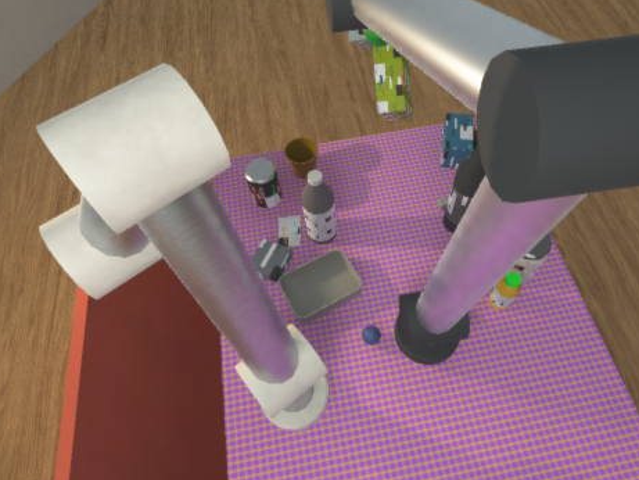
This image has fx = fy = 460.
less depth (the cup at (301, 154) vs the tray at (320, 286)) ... The tray.
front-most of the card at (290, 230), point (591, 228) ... The card at (290, 230).
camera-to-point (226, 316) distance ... 54.4 cm.
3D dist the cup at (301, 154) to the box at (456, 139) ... 39.8 cm.
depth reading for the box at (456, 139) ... 112.3 cm.
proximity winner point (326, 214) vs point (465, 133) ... Point (326, 214).
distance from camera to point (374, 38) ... 75.8 cm.
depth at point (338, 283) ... 102.5 cm.
